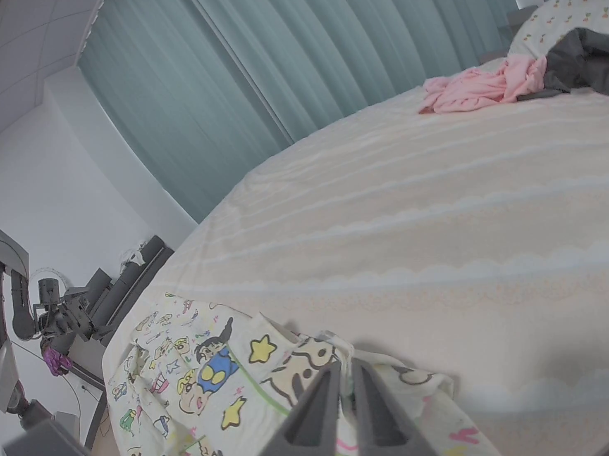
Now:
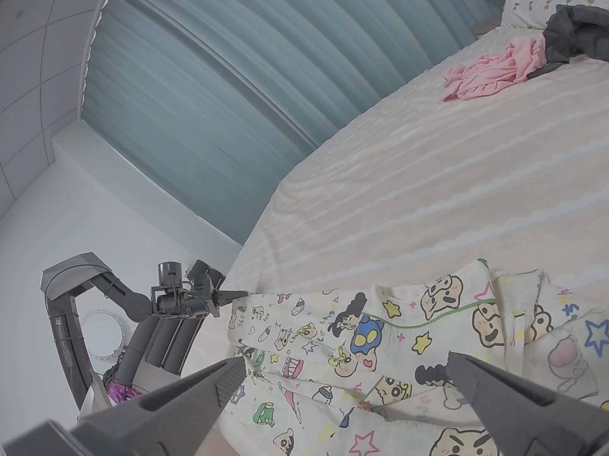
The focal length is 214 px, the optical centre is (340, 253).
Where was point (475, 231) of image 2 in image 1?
[380, 272]
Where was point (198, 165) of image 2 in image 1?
[174, 137]
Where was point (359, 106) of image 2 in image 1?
[344, 109]
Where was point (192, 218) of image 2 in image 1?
[158, 191]
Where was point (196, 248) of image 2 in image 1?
[156, 222]
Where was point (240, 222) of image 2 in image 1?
[204, 204]
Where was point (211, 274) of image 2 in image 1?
[164, 252]
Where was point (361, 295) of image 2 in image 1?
[230, 321]
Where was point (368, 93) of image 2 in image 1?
[356, 97]
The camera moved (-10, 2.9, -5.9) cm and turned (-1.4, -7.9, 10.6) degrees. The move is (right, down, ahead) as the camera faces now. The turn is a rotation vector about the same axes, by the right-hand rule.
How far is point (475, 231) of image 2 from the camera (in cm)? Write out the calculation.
Same point in image 1: (380, 272)
Lens distortion: too large to triangulate
Estimated depth: about 22.4 cm
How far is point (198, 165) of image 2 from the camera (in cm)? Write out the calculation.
Same point in image 1: (174, 137)
Lens distortion: too large to triangulate
Estimated depth: about 172.4 cm
